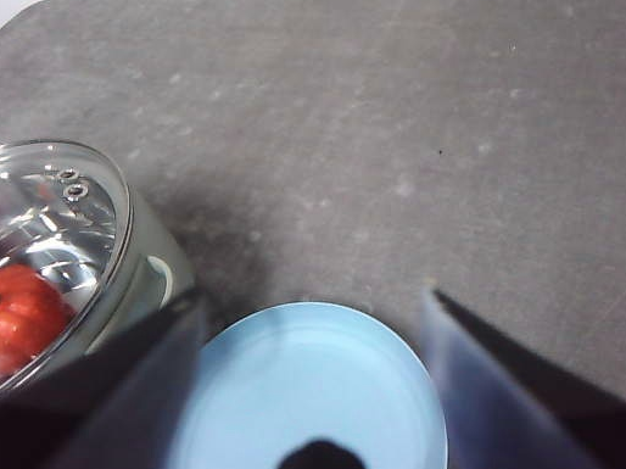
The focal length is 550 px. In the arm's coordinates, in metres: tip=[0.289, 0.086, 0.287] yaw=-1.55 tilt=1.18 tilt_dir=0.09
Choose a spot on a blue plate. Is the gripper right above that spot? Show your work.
Blue plate: at (317, 390)
Going straight down, the gripper lands: below the picture
Gap right in the picture: about -0.040 m
Gap up in the picture: about 0.110 m
Picture right, in the arm's axes = (cos(yaw), sin(yaw)) = (cos(-1.55), sin(-1.55)) = (0.021, -1.000)
Picture up, in the arm's axes = (-sin(yaw), cos(yaw)) = (1.000, 0.021)
Move = gap right * picture right + gap up * picture up = -0.040 * (0.021, -1.000) + 0.110 * (1.000, 0.021) = (0.109, 0.042) m
Target = tip + move = (0.289, 0.086) + (0.109, 0.042) = (0.398, 0.128) m
Distance to move = sqrt(0.109^2 + 0.042^2) = 0.117 m
Lined up (within 0.02 m)? 0.117 >= 0.02, so no
